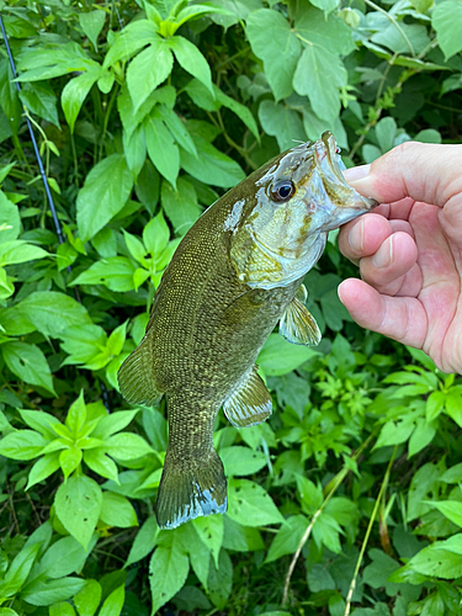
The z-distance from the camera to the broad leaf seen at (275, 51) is 0.441 m.
